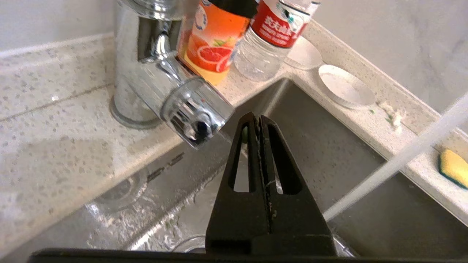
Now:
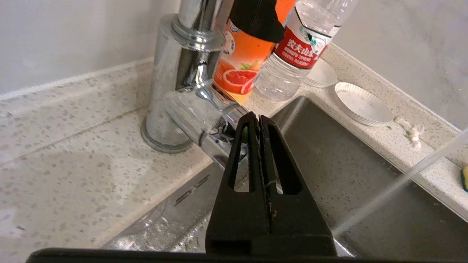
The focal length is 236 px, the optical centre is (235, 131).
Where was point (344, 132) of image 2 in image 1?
[326, 115]
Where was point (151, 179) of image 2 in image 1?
[117, 154]
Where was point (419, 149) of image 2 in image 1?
[400, 133]
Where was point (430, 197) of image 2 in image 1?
[406, 179]
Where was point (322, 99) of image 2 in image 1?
[305, 82]
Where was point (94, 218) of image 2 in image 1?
[53, 189]
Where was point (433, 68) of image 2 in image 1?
[417, 52]
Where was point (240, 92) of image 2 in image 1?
[216, 70]
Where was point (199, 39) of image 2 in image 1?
[157, 7]
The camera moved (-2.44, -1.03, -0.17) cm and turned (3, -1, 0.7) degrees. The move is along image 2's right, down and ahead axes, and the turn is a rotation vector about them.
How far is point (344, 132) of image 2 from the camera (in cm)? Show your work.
Same point in image 1: (326, 115)
Lens distortion: small
With the camera's turn undone = (326, 115) rotated by (-3, 1, -0.7) degrees = (330, 126)
Parallax in x = 330 - 344 = -14 px
Pixels from centre = 330 - 235 = 95 px
Depth = (focal length · move right - pixels from centre · move ahead) / parallax = (236 · (-2.44) - 95 · (-0.17)) / (-14) = (-575.84 - (-16.15)) / (-14) = -559.69 / (-14) = 40.0 cm
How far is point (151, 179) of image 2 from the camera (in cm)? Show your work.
Same point in image 1: (117, 154)
Lens distortion: small
With the camera's turn undone = (117, 154) rotated by (-3, 1, -0.7) degrees = (122, 168)
Parallax in x = 122 - 151 = -29 px
Pixels from centre = 122 - 235 = -113 px
Depth = (focal length · move right - pixels from centre · move ahead) / parallax = (236 · (-2.44) - (-113) · (-0.17)) / (-29) = (-575.84 - 19.21) / (-29) = -595.05 / (-29) = 20.5 cm
